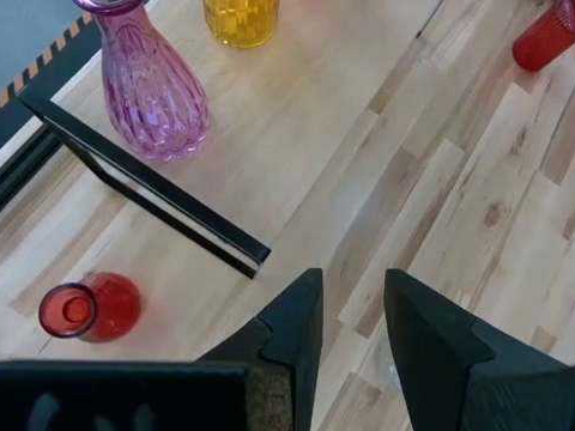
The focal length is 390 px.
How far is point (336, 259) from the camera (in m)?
0.46
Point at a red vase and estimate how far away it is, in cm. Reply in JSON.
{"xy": [88, 309], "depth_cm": 31.5}
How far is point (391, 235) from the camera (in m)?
0.48
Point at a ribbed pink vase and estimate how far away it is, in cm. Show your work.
Position in the image: (155, 91)
Opposite edges: (105, 86), (184, 62)
Apparent span = √((184 − 105)² + (86 − 62)²) = 83 px
Actual span ≈ 5.0 cm
Distance from the camera = focal length × actual span ÷ apparent span = 390 × 5.0 ÷ 83 = 23.5 cm
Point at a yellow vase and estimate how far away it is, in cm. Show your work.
Position in the image: (242, 19)
Opposite edges: (209, 23), (276, 23)
Apparent span = 276 − 209 = 67 px
Actual span ≈ 5.5 cm
Distance from the camera = focal length × actual span ÷ apparent span = 390 × 5.5 ÷ 67 = 32.0 cm
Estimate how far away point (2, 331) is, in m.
0.38
